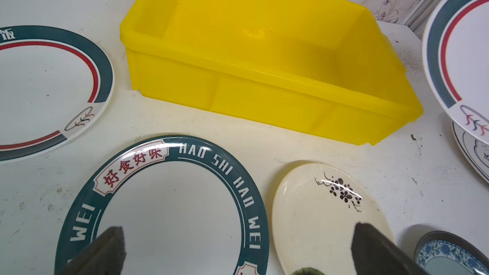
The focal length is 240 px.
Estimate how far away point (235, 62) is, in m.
0.25
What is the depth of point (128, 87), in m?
0.31
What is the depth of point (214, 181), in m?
0.26
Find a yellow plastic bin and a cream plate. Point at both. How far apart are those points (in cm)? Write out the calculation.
Yellow plastic bin: pixel (243, 43), depth ~ 42.5 cm
Cream plate: pixel (322, 202), depth ~ 28.9 cm
Offset in the image plane ~ 23.4 cm
Depth offset = 42.5 - 28.9 = 13.6 cm
Straight-line distance = sqrt(offset in the image plane**2 + depth offset**2) = sqrt(23.4**2 + 13.6**2) = 27.1 cm
